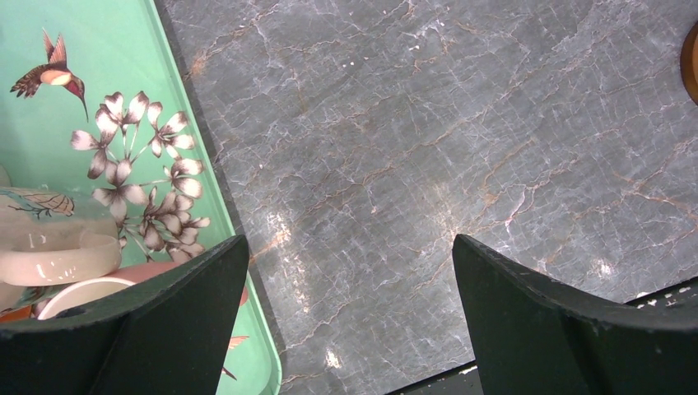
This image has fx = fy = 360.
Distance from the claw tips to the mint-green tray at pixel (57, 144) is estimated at 30.0 cm.
